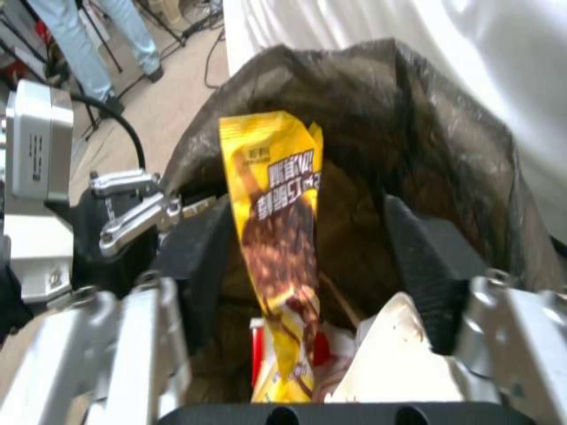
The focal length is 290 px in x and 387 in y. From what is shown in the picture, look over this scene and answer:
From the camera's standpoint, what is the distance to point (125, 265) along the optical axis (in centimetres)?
21.0

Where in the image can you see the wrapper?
(280,247)

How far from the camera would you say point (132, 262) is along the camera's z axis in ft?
0.705

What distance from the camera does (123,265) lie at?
0.209 metres

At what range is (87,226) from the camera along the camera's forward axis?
21.0 cm

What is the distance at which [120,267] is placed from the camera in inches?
8.14

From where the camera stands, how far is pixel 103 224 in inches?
8.55

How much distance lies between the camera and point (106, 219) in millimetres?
220
